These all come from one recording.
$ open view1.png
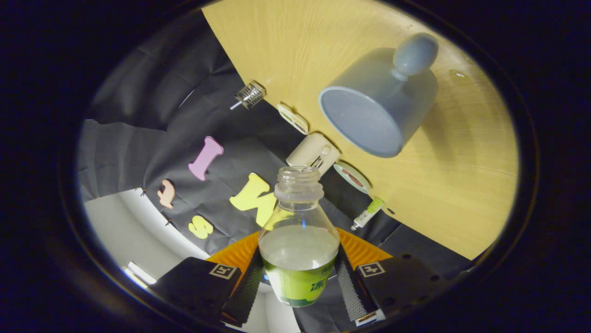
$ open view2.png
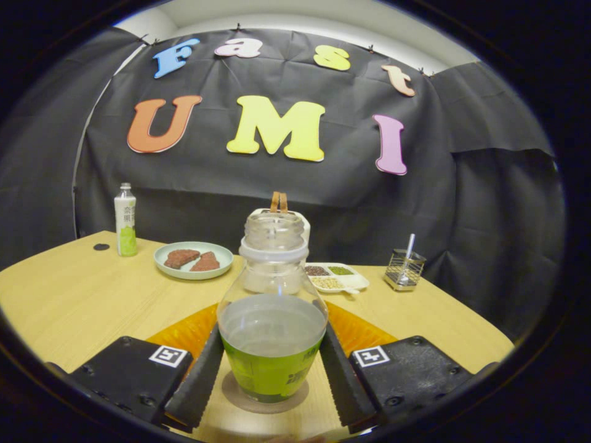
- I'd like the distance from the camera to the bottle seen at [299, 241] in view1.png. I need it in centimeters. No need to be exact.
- 9 cm
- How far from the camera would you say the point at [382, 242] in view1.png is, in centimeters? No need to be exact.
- 85 cm
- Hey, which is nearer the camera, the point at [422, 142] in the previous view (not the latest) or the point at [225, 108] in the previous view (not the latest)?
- the point at [422, 142] in the previous view (not the latest)
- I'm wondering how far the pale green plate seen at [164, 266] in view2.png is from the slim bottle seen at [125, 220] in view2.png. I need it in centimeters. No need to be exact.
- 19 cm
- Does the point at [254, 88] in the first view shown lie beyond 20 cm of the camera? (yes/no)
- yes
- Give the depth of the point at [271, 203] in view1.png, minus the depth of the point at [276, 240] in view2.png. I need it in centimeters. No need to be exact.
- 75 cm
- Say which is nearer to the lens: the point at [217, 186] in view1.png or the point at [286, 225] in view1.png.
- the point at [286, 225] in view1.png
